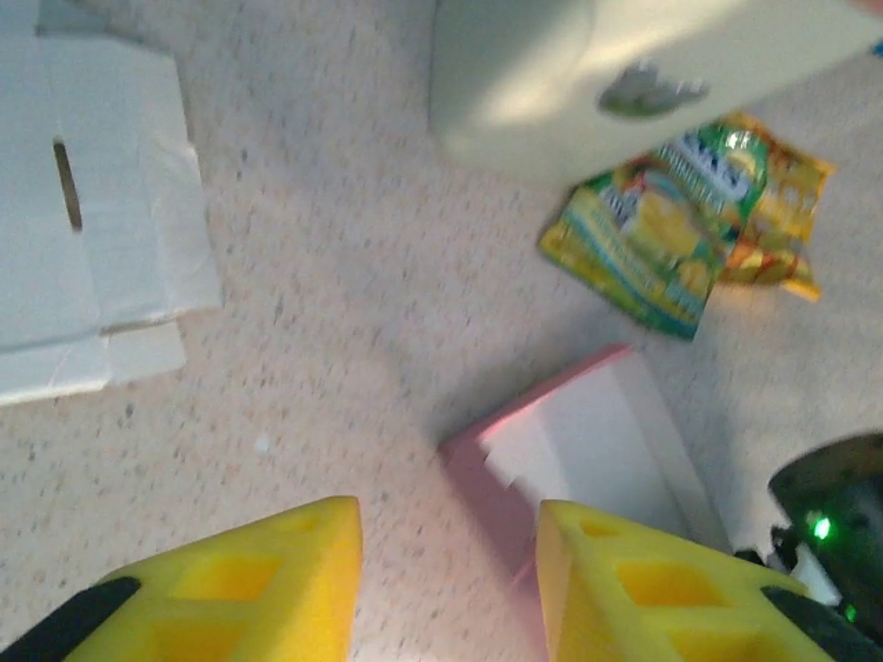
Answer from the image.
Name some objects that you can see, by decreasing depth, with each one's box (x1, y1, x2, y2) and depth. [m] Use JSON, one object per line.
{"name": "green yellow snack packet", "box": [722, 113, 835, 301], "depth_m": 0.412}
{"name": "green yellow snack packet", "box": [539, 124, 766, 338], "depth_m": 0.361}
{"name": "white plastic container", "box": [430, 0, 883, 185], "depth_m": 0.255}
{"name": "white cardboard box", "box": [0, 0, 221, 404], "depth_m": 0.238}
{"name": "black electronic device", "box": [770, 433, 883, 644], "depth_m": 0.208}

